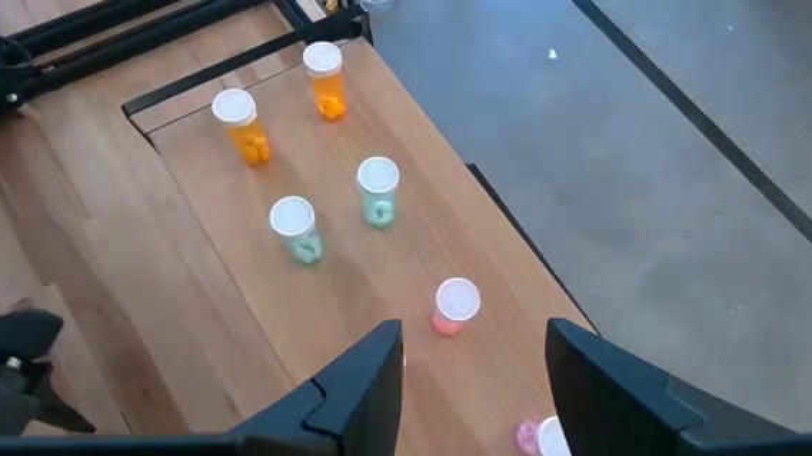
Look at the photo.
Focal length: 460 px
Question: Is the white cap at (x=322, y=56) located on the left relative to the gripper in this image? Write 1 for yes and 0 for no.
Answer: 1

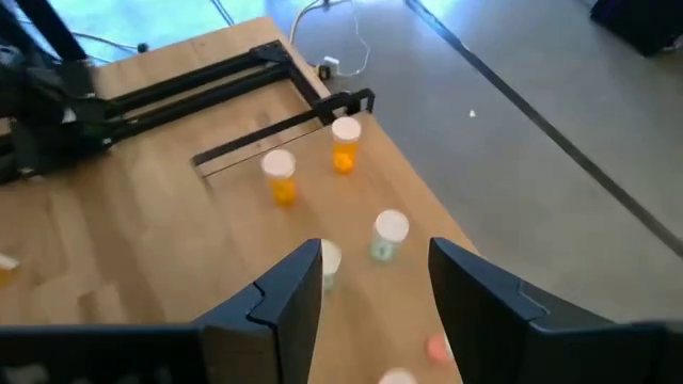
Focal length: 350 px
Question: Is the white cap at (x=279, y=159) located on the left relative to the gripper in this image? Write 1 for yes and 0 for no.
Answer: 1

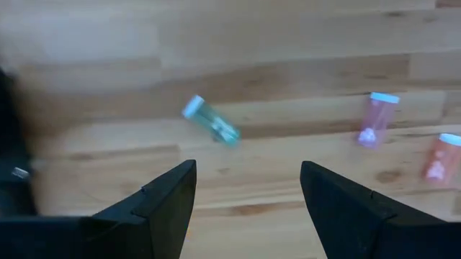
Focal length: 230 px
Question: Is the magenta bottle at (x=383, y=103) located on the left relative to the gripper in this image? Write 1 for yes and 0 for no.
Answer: 0

